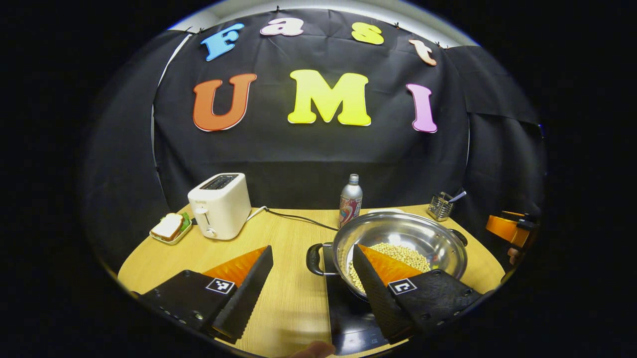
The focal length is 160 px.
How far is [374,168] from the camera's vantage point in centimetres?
65.1

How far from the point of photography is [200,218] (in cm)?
32.1

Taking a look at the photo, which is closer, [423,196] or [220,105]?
[220,105]

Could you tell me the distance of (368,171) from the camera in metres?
0.655

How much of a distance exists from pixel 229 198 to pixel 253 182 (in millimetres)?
268

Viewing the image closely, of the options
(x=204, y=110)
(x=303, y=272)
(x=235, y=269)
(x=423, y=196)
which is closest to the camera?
(x=235, y=269)

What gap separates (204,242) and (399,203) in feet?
2.650

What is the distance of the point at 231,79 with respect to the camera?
0.460 m

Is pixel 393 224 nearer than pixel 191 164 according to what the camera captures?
Yes

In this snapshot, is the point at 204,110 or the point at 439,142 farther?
the point at 439,142

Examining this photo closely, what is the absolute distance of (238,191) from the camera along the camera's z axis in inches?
17.21

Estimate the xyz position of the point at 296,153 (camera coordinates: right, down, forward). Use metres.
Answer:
(-0.086, -0.129, 0.622)

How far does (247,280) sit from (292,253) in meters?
0.304

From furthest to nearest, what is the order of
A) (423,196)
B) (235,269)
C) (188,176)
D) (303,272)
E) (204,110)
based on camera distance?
(423,196)
(188,176)
(204,110)
(303,272)
(235,269)

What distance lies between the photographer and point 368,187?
0.677 metres

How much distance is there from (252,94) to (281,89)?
0.392 feet

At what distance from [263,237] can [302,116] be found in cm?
50.9

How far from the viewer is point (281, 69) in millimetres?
485

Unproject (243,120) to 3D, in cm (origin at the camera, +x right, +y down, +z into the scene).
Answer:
(-29.8, -28.2, 54.5)

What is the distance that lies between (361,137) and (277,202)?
0.478m

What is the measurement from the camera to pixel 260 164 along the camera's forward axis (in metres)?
0.618

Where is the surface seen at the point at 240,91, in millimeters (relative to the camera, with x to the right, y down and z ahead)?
(-320, -424, 497)

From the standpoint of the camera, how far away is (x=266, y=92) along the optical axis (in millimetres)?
519
